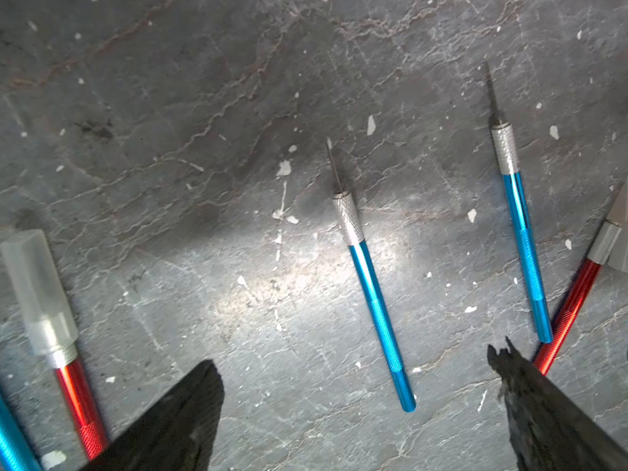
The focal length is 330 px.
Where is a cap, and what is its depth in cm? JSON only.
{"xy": [27, 255], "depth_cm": 10.8}
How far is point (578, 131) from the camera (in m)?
0.149
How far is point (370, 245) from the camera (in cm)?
14.2
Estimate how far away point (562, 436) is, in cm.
7.0
